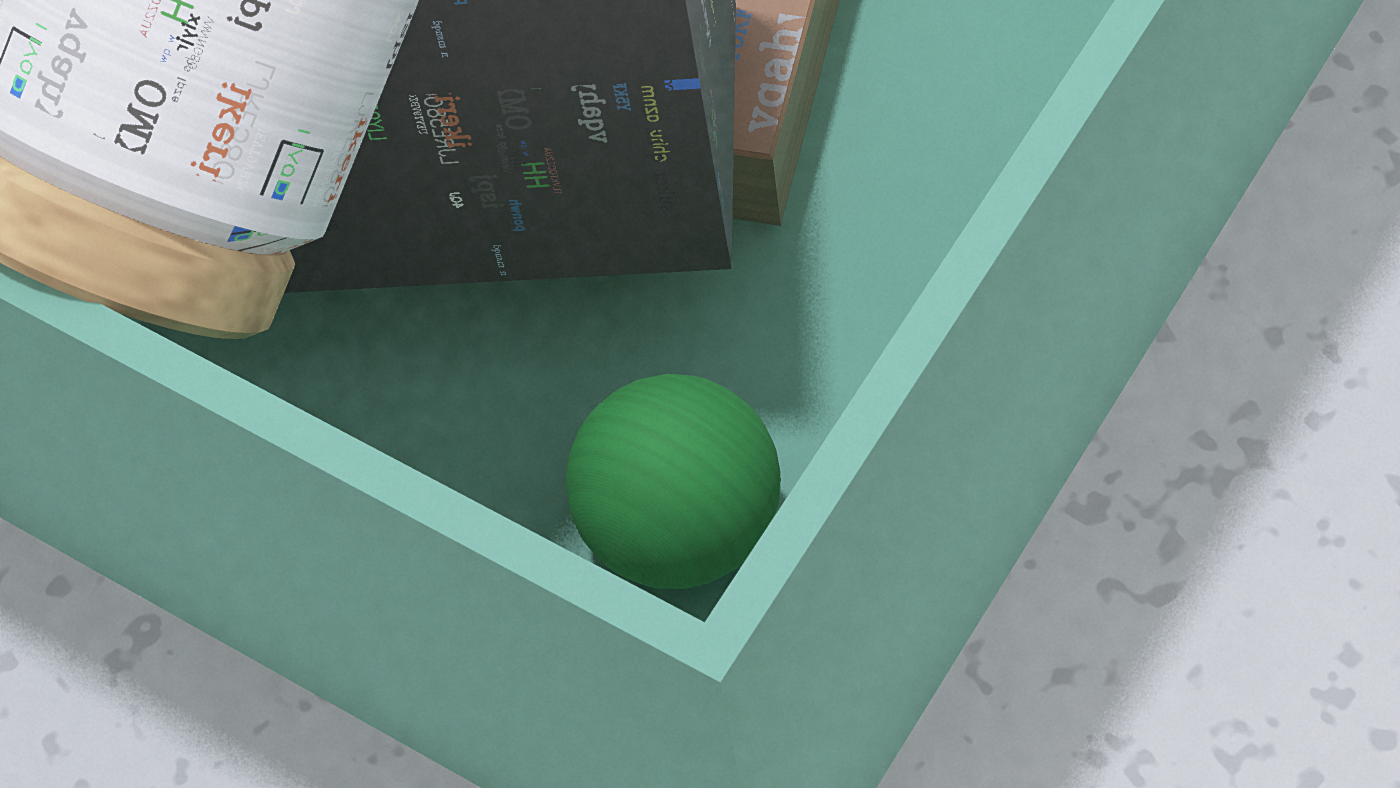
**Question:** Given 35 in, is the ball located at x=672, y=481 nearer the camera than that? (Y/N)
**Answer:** Y.

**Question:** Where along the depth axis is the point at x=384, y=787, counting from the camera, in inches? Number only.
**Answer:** 23.3

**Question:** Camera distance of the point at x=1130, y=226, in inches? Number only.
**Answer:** 22.2

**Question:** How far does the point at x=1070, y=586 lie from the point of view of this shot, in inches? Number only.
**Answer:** 23.6

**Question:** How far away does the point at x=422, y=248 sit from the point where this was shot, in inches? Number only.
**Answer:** 23.3

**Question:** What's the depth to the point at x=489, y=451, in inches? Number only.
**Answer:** 24.4

